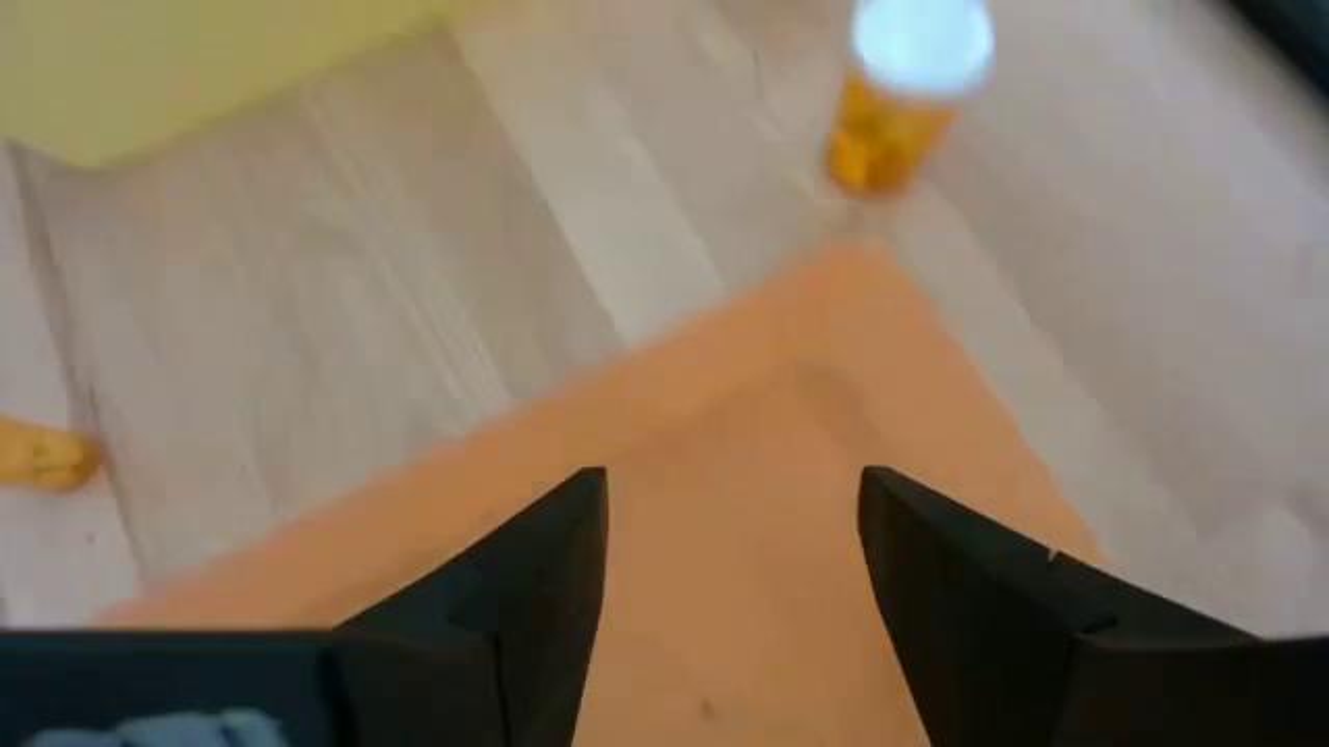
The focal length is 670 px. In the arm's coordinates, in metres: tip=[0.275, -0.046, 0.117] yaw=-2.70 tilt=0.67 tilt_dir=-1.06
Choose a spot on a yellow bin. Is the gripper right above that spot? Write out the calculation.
Yellow bin: pixel (127, 71)
Going straight down, the gripper lands at: (719, 546)
Offset right in the picture ≈ -0.218 m
Offset up in the picture ≈ 0.168 m
Picture right, in the arm's axes = (cos(yaw), sin(yaw)) = (cos(-2.70), sin(-2.70)) = (-0.904, -0.427)
Picture up, in the arm's axes = (-sin(yaw), cos(yaw)) = (0.427, -0.904)
Move = offset right × picture right + offset up × picture up = -0.218 × (-0.904, -0.427) + 0.168 × (0.427, -0.904) = (0.269, -0.059) m
Goal = tip + move = (0.275, -0.046) + (0.269, -0.059) = (0.544, -0.105) m
Distance to move = √(0.269² + (-0.059)²) = 0.275 m
Lined up (within 0.02 m)? 0.275 ≥ 0.02, so no
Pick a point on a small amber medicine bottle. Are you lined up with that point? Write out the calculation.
Small amber medicine bottle: pixel (920, 44)
Going straight down, the gripper lands at: (719, 546)
Offset right in the picture ≈ 0.065 m
Offset up in the picture ≈ 0.149 m
Picture right, in the arm's axes = (cos(yaw), sin(yaw)) = (cos(-2.70), sin(-2.70)) = (-0.904, -0.427)
Picture up, in the arm's axes = (-sin(yaw), cos(yaw)) = (0.427, -0.904)
Move = offset right × picture right + offset up × picture up = 0.065 × (-0.904, -0.427) + 0.149 × (0.427, -0.904) = (0.005, -0.162) m
Goal = tip + move = (0.275, -0.046) + (0.005, -0.162) = (0.280, -0.208) m
Distance to move = √(0.005² + (-0.162)²) = 0.162 m
Lined up (within 0.02 m)? 0.162 ≥ 0.02, so no
